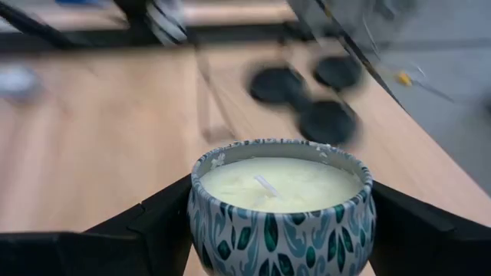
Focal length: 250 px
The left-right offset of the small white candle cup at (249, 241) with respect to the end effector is 1.0 cm to the left.
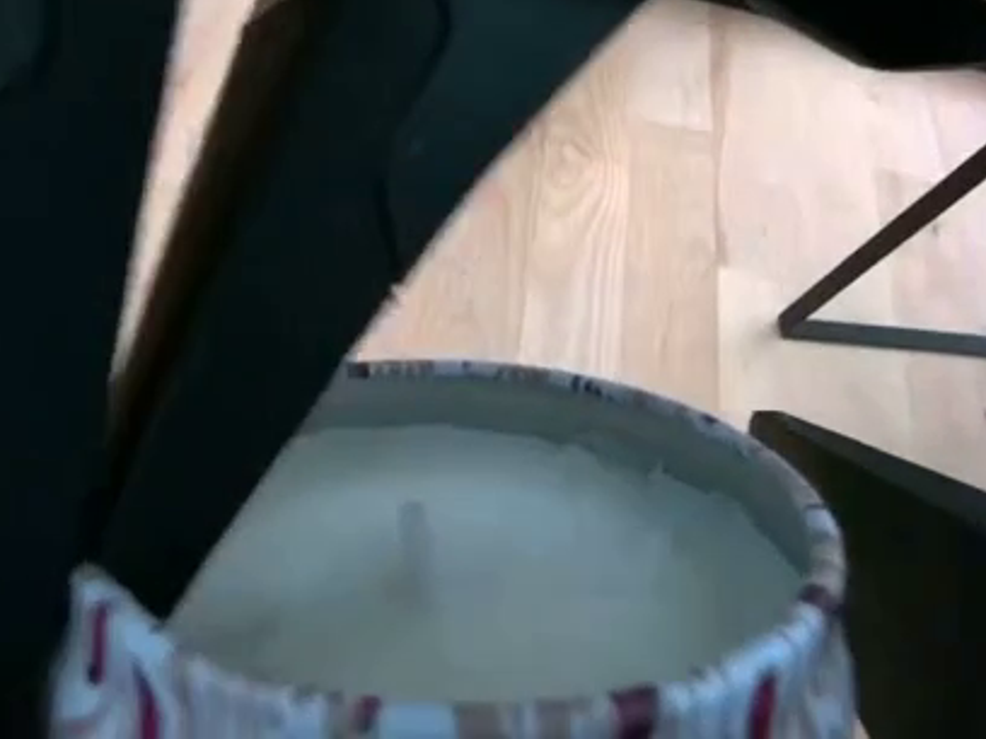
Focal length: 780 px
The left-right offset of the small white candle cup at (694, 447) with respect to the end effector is 2.0 cm to the right.
